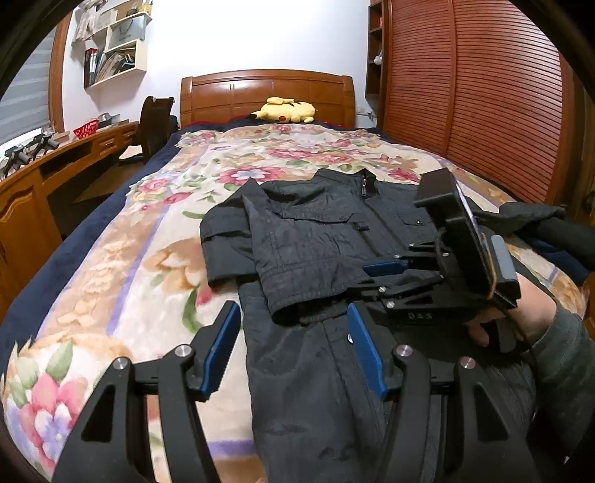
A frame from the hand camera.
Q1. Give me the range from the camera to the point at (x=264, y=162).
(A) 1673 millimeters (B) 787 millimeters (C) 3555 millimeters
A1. (B)

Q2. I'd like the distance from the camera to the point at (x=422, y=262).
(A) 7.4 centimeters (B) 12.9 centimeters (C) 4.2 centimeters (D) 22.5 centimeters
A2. (D)

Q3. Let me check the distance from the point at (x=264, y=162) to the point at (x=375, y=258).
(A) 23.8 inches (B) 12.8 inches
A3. (A)

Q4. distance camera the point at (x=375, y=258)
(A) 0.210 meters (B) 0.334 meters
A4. (B)

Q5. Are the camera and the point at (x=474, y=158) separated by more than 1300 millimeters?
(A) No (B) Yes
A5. (A)

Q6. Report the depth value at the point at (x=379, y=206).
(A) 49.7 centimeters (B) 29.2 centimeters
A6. (A)

